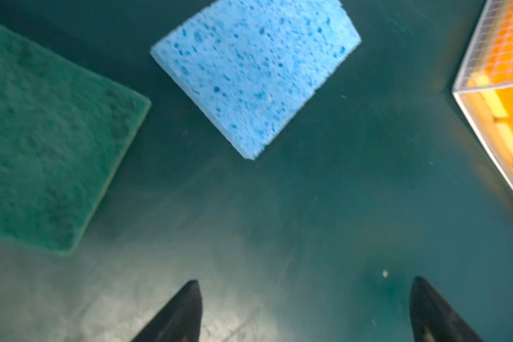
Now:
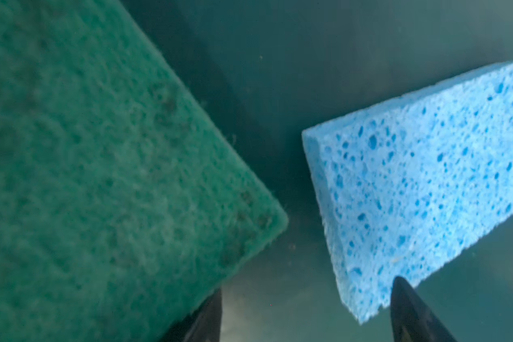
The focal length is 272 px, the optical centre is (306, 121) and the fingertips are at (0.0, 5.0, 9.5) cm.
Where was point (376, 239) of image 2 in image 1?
[237, 101]
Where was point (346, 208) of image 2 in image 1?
[200, 87]
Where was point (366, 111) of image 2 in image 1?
[187, 19]
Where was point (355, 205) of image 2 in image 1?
[206, 83]
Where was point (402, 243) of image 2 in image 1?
[260, 98]
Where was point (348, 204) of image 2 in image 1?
[200, 83]
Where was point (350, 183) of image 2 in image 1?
[195, 69]
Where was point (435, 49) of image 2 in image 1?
out of view
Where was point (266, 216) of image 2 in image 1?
[131, 101]
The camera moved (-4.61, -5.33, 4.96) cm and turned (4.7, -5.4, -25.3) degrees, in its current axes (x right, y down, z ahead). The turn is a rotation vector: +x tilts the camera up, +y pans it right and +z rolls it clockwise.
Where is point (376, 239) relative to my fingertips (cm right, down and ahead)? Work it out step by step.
In image 1: (237, 101)
Lens distortion: small
With the camera's turn undone = (237, 101) rotated by (-4.7, 5.4, 25.3) degrees = (273, 101)
Parallax in y = 101 - 239 = -138 px
Pixels from centre = 101 - 121 = -20 px
Depth = (focal length · move down - pixels from centre · move ahead) / parallax = (272 · (-5.33) - (-20) · 4.96) / (-138) = (-1449.76 - (-99.2)) / (-138) = -1350.56 / (-138) = 9.8 cm
Right of the camera ≈ 2.5 cm
Down from the camera ≈ 4.0 cm
From the fingertips = (right, down, depth) - fingertips = (2.5, 4.0, 9.8) - (0.0, 5.0, 9.5) = (2.5, -1.0, 0.3) cm
If I closed now, would that point be between the fingertips? maybe
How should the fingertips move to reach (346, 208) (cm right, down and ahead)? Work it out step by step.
In image 1: (200, 87)
Lens distortion: small
With the camera's turn undone = (200, 87) rotated by (-4.7, 5.4, 25.3) degrees = (248, 75)
Parallax in y = 75 - 208 = -133 px
Pixels from centre = 75 - 121 = -46 px
Depth = (focal length · move down - pixels from centre · move ahead) / parallax = (272 · (-5.33) - (-46) · 4.96) / (-133) = (-1449.76 - (-228.16)) / (-133) = -1221.6 / (-133) = 9.2 cm
Right of the camera ≈ 1.3 cm
Down from the camera ≈ 2.7 cm
From the fingertips = (right, down, depth) - fingertips = (1.3, 2.7, 9.2) - (0.0, 5.0, 9.5) = (1.3, -2.3, -0.3) cm
If I closed now, would that point be between the fingertips? no
